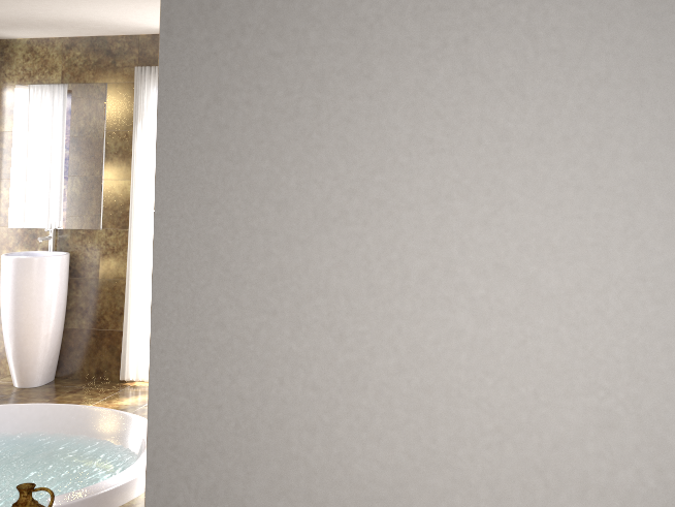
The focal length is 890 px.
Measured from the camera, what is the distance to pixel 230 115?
2315mm

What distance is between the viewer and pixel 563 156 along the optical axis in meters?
2.11

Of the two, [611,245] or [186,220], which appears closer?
[611,245]

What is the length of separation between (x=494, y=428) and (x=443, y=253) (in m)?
0.41

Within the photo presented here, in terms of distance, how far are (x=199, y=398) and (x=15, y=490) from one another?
2.39 meters

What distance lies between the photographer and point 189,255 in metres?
2.38

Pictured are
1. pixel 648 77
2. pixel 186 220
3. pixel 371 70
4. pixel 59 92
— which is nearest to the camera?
pixel 648 77

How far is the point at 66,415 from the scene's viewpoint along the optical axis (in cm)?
531

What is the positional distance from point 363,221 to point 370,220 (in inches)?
0.6

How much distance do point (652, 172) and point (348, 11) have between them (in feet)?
2.74

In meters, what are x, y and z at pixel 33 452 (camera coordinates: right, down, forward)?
(-1.55, 0.98, 4.94)

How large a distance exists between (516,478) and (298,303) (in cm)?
65

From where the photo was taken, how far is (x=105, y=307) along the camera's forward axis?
6743mm

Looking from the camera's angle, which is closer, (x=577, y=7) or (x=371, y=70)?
(x=577, y=7)

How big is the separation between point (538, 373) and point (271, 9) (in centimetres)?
110

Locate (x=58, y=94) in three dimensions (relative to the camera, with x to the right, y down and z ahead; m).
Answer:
(-2.11, -1.19, 6.70)

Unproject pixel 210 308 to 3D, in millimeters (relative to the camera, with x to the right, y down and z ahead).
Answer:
(-325, 132, 2376)

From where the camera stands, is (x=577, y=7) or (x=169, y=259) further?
(x=169, y=259)

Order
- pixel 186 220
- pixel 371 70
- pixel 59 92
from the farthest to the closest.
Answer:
1. pixel 59 92
2. pixel 186 220
3. pixel 371 70

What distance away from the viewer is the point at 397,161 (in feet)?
7.26

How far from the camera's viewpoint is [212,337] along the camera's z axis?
238 centimetres

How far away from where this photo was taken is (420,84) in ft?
7.15

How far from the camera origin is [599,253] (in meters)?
2.11
